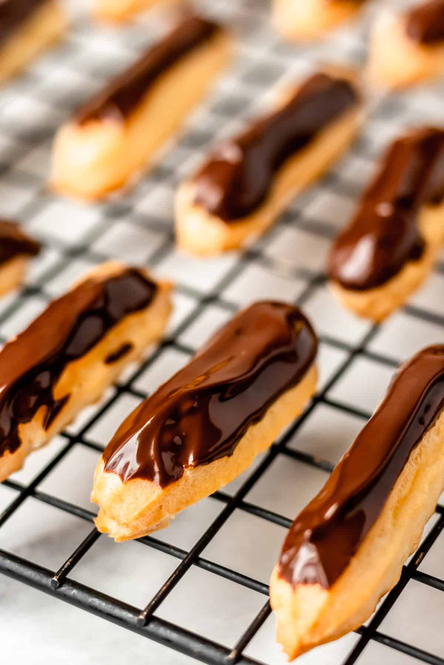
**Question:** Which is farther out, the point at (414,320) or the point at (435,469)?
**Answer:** The point at (414,320) is the more distant one.

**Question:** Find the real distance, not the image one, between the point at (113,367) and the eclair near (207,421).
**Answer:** It comes to 6.1 centimeters.

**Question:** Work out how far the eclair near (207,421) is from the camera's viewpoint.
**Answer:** About 41.1 centimeters from the camera.

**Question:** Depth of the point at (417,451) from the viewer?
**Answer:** 40.3 centimeters, roughly.

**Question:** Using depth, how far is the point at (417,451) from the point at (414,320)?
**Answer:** Close to 13.2 centimeters.

